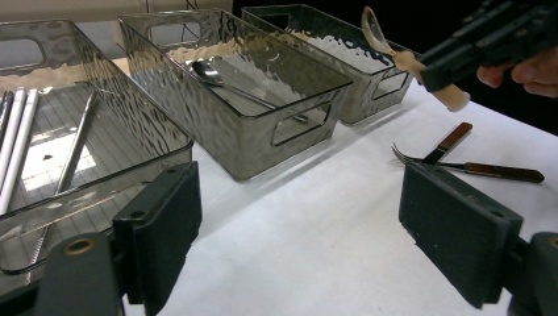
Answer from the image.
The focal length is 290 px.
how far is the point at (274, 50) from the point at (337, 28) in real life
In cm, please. 19.0 centimeters
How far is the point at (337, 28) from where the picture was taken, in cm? 51.4 centimeters
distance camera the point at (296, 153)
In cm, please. 32.0 centimeters
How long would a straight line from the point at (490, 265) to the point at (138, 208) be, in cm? 8.3 centimeters
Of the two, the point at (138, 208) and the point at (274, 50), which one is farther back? The point at (274, 50)
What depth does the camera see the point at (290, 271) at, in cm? 21.8 centimeters
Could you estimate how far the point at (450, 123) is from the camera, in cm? 44.0 centimeters
